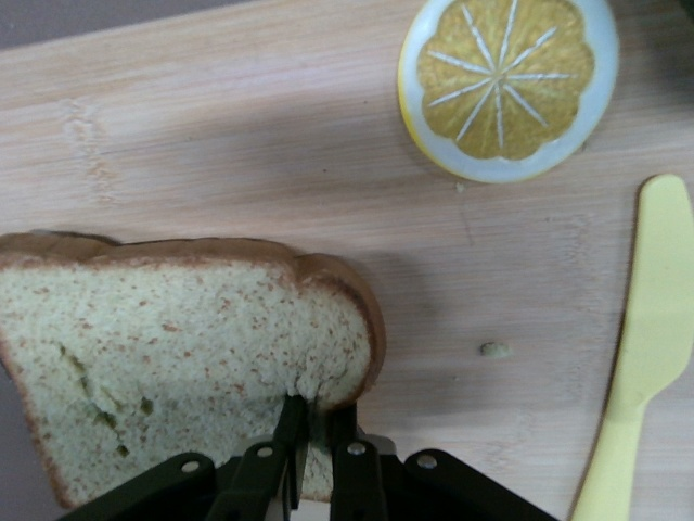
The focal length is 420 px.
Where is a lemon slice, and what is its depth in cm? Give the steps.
Location: (506, 80)
Opposite edges: (399, 91), (612, 91)
Size in pixels = 612 - 399 = 213 px
Physical size: about 5.8 cm
Distance = focal length * physical size / size in pixels = 420 * 5.8 / 213 = 11.4 cm
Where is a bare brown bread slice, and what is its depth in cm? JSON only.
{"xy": [148, 352], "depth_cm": 15.0}
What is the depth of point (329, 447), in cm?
15.4
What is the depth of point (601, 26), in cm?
10.8
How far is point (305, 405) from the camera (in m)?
0.152
